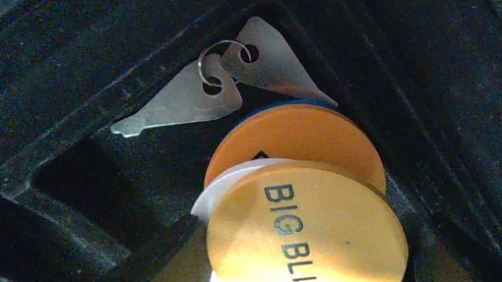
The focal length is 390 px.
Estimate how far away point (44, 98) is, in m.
0.090
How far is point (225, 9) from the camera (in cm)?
8.4
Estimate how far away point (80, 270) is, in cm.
11.0
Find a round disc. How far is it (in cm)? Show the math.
Position in the image: (306, 245)
Endpoints: (206, 238), (407, 250)
Size in the image = √((407 - 206)² + (250 - 238)²) = 201 px
Actual size ≈ 4.6 cm
Depth = focal length · actual size / size in the image = 390 · 4.6 / 201 = 8.9 cm
